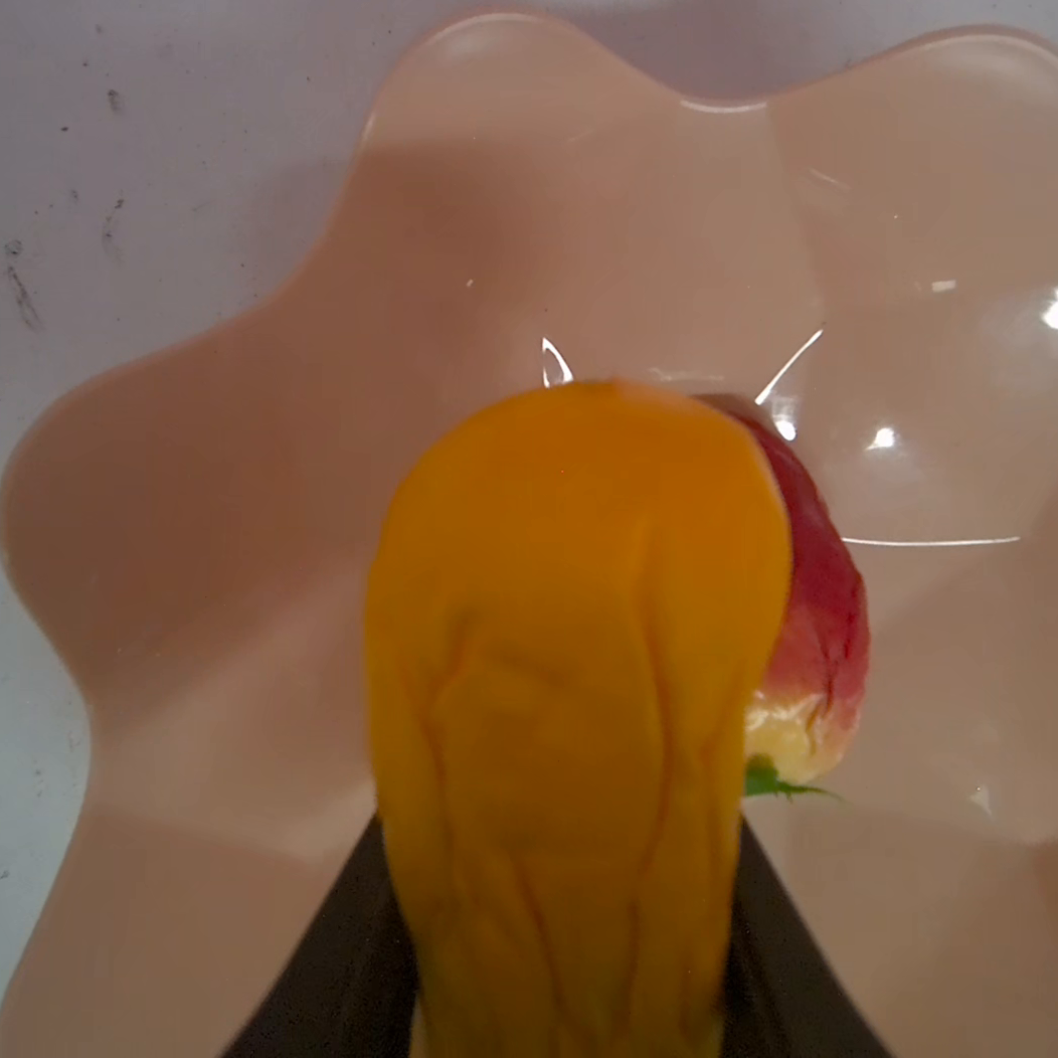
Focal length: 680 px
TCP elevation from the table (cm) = 8.5
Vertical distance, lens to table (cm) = 18.0
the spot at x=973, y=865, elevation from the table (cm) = 2.2
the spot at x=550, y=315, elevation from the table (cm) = 2.5
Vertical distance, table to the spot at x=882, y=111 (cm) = 5.3
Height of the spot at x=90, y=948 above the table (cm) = 5.7
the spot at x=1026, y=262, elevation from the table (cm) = 4.2
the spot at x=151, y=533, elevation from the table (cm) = 5.3
